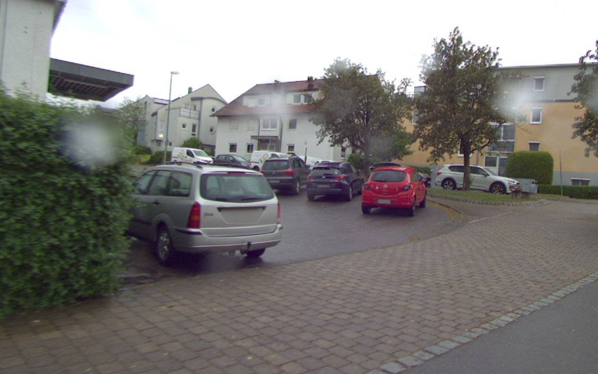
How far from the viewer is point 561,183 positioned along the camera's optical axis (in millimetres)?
32111

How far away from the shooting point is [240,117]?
56.9m

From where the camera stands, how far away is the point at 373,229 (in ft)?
37.8

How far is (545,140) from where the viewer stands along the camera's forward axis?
121 feet

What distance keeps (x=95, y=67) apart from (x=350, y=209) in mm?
10961

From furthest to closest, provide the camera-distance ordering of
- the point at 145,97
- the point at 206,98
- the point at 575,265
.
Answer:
1. the point at 145,97
2. the point at 206,98
3. the point at 575,265

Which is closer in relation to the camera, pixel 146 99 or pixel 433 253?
pixel 433 253

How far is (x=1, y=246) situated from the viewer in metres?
4.59

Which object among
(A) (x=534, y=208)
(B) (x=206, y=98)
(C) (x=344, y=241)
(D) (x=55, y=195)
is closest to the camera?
(D) (x=55, y=195)

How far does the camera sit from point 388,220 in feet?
43.4

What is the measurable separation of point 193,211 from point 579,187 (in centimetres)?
3285

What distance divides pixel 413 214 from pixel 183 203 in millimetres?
9293

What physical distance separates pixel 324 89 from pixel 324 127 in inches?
92.8

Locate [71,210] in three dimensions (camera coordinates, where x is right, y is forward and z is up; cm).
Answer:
(-234, 502, -24)

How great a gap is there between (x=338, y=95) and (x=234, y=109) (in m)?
33.5

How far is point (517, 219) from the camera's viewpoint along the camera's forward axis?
13.6 m

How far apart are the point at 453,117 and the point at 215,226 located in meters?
16.4

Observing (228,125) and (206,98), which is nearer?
(228,125)

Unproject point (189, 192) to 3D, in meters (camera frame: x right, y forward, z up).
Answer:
(-1.54, 6.79, -0.08)

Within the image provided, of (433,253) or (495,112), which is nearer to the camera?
(433,253)

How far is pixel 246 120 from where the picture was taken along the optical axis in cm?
5626

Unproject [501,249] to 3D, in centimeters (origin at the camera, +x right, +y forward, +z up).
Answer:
(400, 901, -119)

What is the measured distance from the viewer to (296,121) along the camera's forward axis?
51458 millimetres
